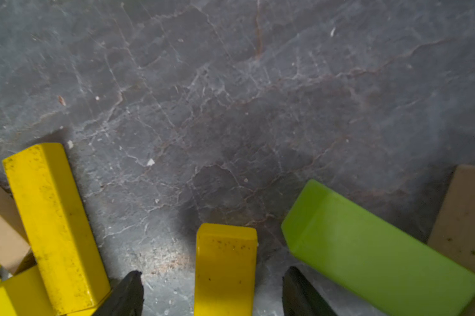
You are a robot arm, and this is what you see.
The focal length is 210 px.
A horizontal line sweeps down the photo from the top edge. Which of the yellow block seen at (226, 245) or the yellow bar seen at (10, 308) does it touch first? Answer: the yellow block
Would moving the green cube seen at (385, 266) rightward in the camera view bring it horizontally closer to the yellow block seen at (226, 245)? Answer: no
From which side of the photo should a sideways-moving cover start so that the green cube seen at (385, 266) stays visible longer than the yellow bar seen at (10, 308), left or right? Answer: left
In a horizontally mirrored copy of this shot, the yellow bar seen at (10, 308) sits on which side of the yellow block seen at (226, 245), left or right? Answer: right
